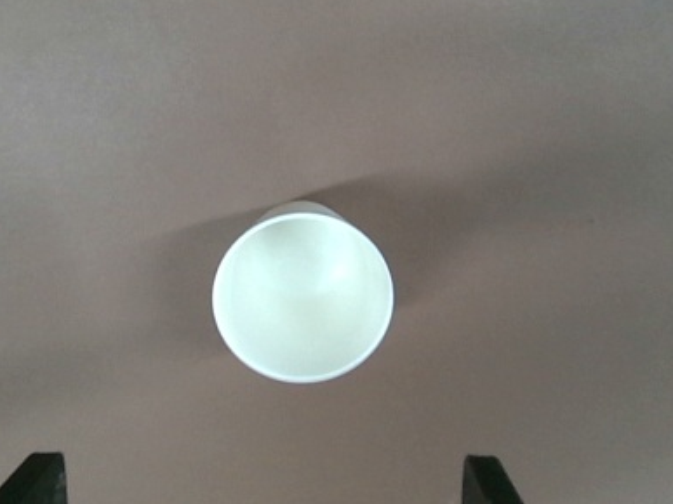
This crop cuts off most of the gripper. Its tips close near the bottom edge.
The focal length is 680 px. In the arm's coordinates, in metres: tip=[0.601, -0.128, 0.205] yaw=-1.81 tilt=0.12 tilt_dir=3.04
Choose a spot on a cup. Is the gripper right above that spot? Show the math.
Cup: pixel (303, 289)
Going straight down, the gripper lands at: (280, 272)
Error right in the image ≈ 0.012 m
Error up in the image ≈ -0.010 m
Image right, in the arm's axes = (cos(yaw), sin(yaw)) = (cos(-1.81), sin(-1.81)) = (-0.237, -0.972)
Image up, in the arm's axes = (-sin(yaw), cos(yaw)) = (0.972, -0.237)
Move = error right × image right + error up × image up = 0.012 × (-0.237, -0.972) + (-0.010) × (0.972, -0.237) = (-0.013, -0.009) m
Goal = tip + move = (0.601, -0.128) + (-0.013, -0.009) = (0.588, -0.137) m
Length of the move = √((-0.013)² + (-0.009)²) = 0.016 m
Lined up (within 0.02 m)? 0.016 < 0.02, so yes
